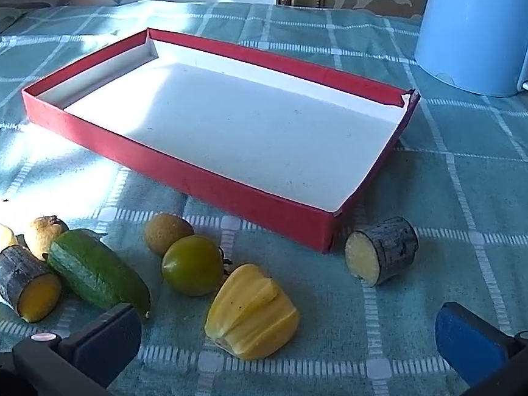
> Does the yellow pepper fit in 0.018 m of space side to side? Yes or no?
No.
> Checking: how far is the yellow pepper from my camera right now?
0.229 m.
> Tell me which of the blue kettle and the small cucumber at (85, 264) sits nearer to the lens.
The small cucumber.
